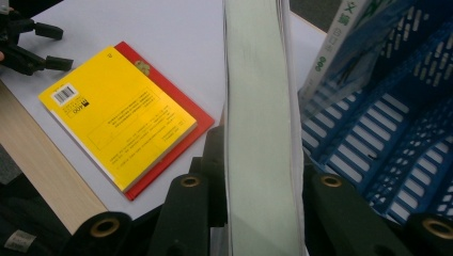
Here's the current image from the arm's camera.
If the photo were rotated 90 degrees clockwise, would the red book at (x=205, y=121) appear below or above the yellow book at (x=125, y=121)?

below

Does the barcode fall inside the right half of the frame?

no

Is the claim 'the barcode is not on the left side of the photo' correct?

no

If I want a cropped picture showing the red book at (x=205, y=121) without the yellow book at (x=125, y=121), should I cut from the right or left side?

left

